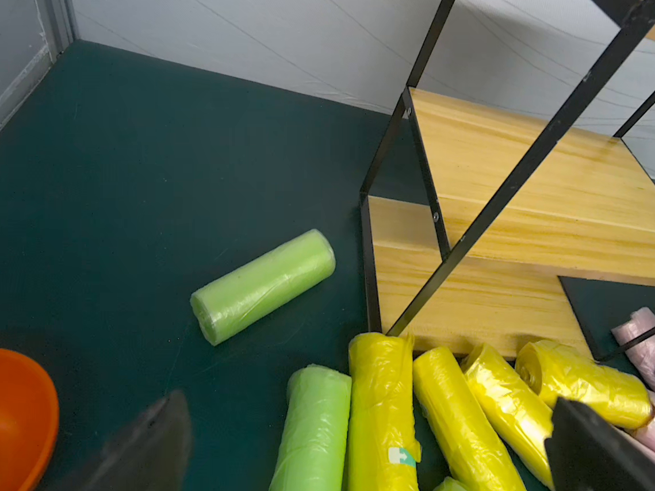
> Scanning the image like a line of English text, which would you come to first, the light green roll near (270, 280) or the outermost yellow roll near (474, 450)?
the light green roll
> A stop to keep the outermost yellow roll near (474, 450) from being dragged toward the gripper should go on which side of the outermost yellow roll near (474, 450), left or right, in the camera's view?
left
> Starting a slow upward pan at the bottom of the picture, which would a viewer see before the other: the outermost yellow roll near (474, 450) or the light green roll near (270, 280)?
the outermost yellow roll
